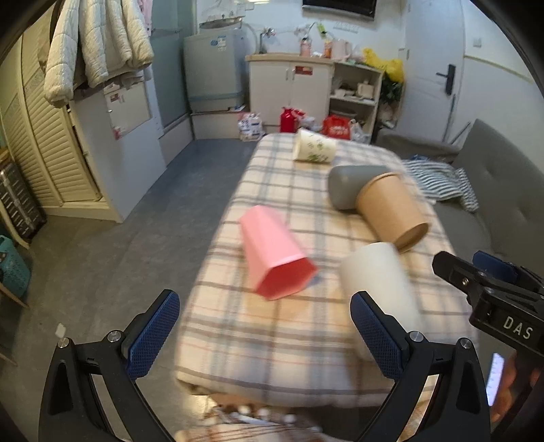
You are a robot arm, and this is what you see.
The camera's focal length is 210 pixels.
1. What's the z-distance of point [286, 302] from the camera?
(1) 9 in
(2) 6 in
1
2. i need the depth for point [184, 181]
(1) 52 in
(2) 28 in
(3) 178 in
(4) 96 in
1
3. how far away is point [357, 141] from the camera in this shot
(1) 62 in
(2) 36 in
1
4. What's the range from the camera to point [306, 359]?
(1) 7 in
(2) 3 in
(3) 14 in
1
5. How far does the camera sit from point [273, 379]?
(1) 11 in
(2) 6 in
2
6. camera to point [291, 62] distance pls
(1) 52 in
(2) 11 in
(3) 24 in
(4) 111 in
1
